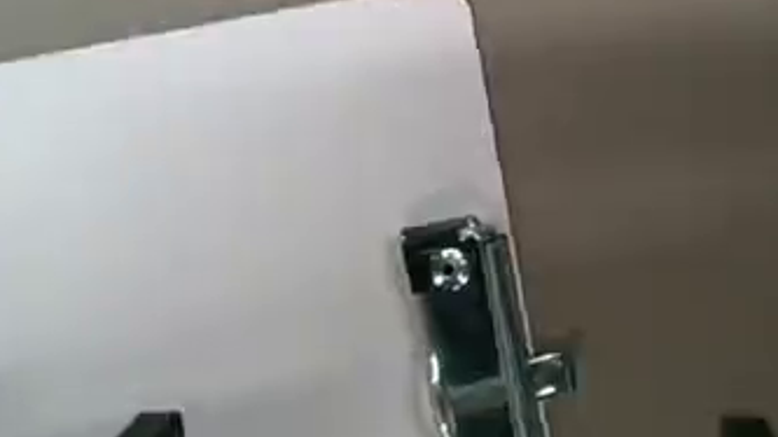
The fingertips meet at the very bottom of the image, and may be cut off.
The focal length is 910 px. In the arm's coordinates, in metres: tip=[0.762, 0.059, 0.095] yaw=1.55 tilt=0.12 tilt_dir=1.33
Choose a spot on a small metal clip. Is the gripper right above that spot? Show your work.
Small metal clip: at (489, 379)
Spot straight below the gripper: (441, 278)
Gap right in the image ~ 0.013 m
Gap up in the image ~ -0.029 m
Image right, in the arm's axes = (cos(yaw), sin(yaw)) = (cos(1.55), sin(1.55)) = (0.021, 1.000)
Image up, in the arm's axes = (-sin(yaw), cos(yaw)) = (-1.000, 0.021)
Move = gap right * image right + gap up * image up = 0.013 * (0.021, 1.000) + (-0.029) * (-1.000, 0.021) = (0.029, 0.012) m
New position = tip + move = (0.762, 0.059) + (0.029, 0.012) = (0.791, 0.071) m
Length of the move = sqrt(0.029**2 + 0.012**2) = 0.031 m
Lined up (within 0.02 m)? 0.031 >= 0.02, so no
